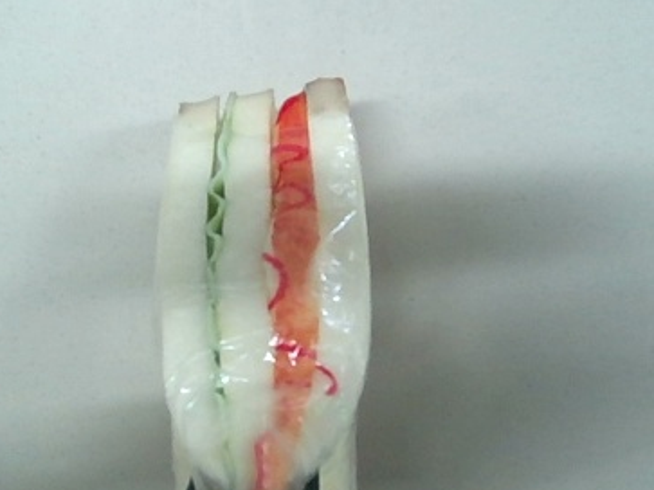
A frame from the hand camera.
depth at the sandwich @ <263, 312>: 6.1 inches
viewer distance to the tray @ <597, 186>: 9.7 inches
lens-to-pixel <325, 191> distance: 6.7 inches
